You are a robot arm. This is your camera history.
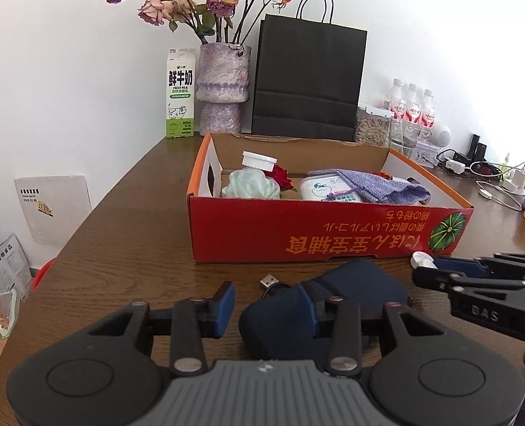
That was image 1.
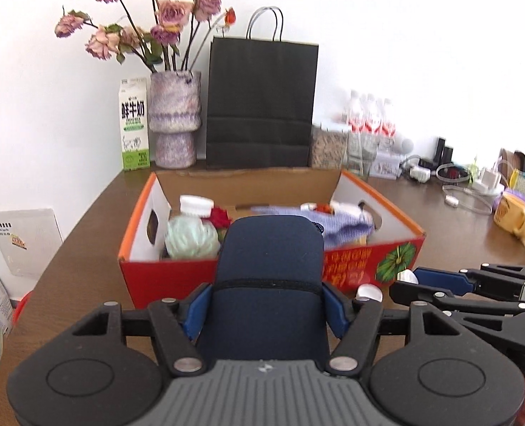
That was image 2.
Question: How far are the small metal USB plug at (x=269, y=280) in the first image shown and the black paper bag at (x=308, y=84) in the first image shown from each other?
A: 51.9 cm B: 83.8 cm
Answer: A

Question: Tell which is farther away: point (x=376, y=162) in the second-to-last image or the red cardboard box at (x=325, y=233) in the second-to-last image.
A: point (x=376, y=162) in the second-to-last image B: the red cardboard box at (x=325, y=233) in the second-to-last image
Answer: A

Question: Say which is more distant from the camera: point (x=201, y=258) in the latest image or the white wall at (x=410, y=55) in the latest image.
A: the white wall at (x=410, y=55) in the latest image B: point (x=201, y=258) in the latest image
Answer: A

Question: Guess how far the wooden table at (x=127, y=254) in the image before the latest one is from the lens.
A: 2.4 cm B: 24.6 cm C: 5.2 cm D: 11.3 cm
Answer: B

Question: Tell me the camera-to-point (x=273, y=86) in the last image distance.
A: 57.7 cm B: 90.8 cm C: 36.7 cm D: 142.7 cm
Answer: A

